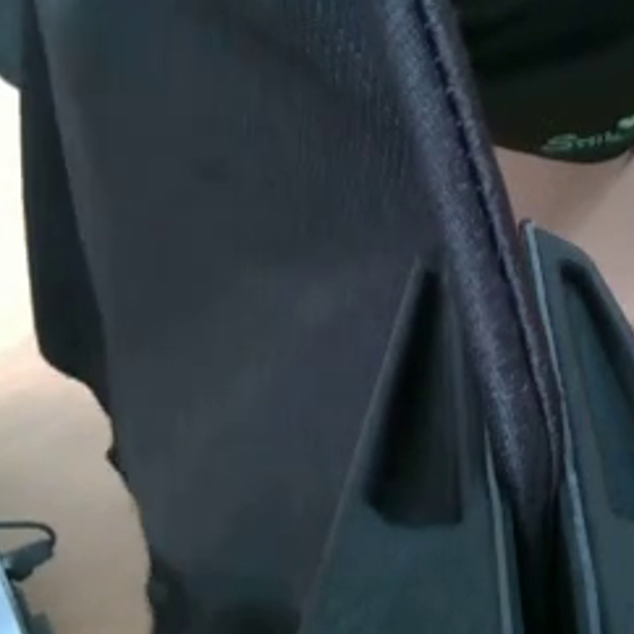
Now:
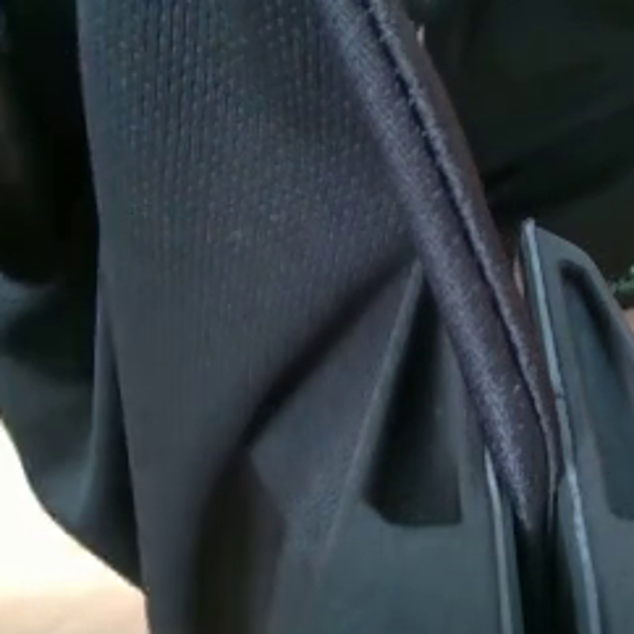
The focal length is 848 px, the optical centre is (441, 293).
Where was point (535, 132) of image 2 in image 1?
out of view
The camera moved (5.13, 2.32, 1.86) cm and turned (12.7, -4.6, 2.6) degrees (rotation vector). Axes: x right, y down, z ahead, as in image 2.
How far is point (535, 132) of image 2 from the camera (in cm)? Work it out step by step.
In image 1: out of view, so can't triangulate
Depth by eye ≈ 56.5 cm
